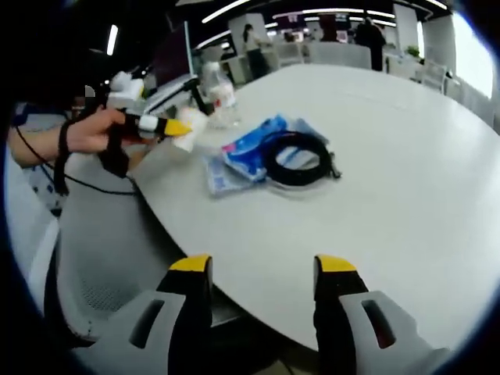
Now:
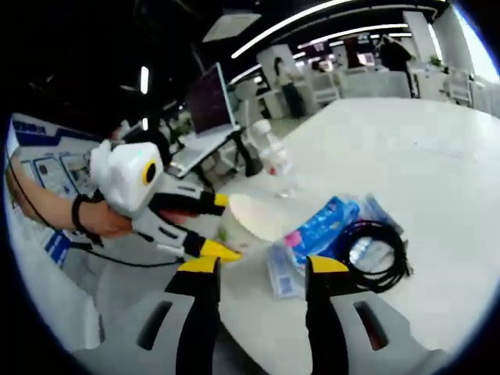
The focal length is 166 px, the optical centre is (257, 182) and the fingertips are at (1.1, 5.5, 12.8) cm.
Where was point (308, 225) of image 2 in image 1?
[243, 139]
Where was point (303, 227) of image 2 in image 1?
[238, 140]
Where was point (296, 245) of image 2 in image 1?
[231, 152]
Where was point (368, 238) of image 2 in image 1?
[294, 147]
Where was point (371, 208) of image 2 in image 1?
[299, 124]
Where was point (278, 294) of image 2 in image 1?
[212, 188]
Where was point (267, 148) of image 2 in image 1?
[216, 86]
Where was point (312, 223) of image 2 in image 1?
[246, 138]
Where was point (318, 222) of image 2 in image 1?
[251, 136]
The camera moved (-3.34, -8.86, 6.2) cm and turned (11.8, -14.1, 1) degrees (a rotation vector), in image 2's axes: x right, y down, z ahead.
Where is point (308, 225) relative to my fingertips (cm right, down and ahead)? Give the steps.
Match in image 1: (243, 139)
Lens distortion: too large to triangulate
Depth: about 25.7 cm
Right of the camera: about 8.5 cm
Down from the camera: about 7.0 cm
From the fingertips = (right, down, depth) - fingertips = (8.5, 7.0, 25.7) - (1.1, 5.5, 12.8) = (7.4, 1.5, 12.9) cm
Between the fingers? no
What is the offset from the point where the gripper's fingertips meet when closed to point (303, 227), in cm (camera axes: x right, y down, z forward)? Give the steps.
Match in image 1: (238, 140)
Lens distortion: too large to triangulate
Depth: about 25.7 cm
Right of the camera: about 7.5 cm
Down from the camera: about 7.3 cm
From the fingertips = (right, down, depth) - fingertips = (7.5, 7.3, 25.7) - (1.1, 5.5, 12.8) = (6.4, 1.8, 12.9) cm
Between the fingers? no
